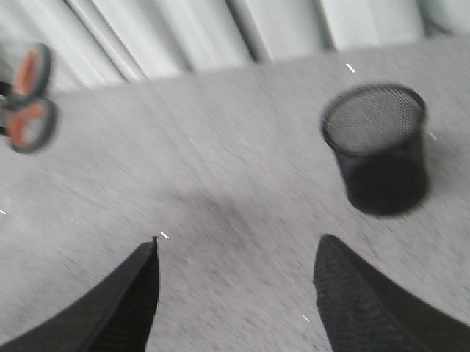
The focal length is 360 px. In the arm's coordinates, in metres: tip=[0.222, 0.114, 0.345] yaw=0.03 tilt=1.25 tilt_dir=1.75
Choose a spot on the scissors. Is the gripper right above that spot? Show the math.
Scissors: pixel (28, 115)
Where the gripper would land: below the image
Offset right in the image: about -0.168 m
Offset up in the image: about 0.177 m
Image right, in the arm's axes = (cos(yaw), sin(yaw)) = (cos(0.03), sin(0.03)) = (1.000, 0.030)
Image up, in the arm's axes = (-sin(yaw), cos(yaw)) = (-0.030, 1.000)
Move = offset right * image right + offset up * image up = -0.168 * (1.000, 0.030) + 0.177 * (-0.030, 1.000) = (-0.173, 0.172) m
Goal = tip + move = (0.222, 0.114) + (-0.173, 0.172) = (0.049, 0.286) m
Length of the move = sqrt((-0.173)^2 + 0.172^2) = 0.244 m
Lined up (within 0.02 m)? 0.244 >= 0.02, so no
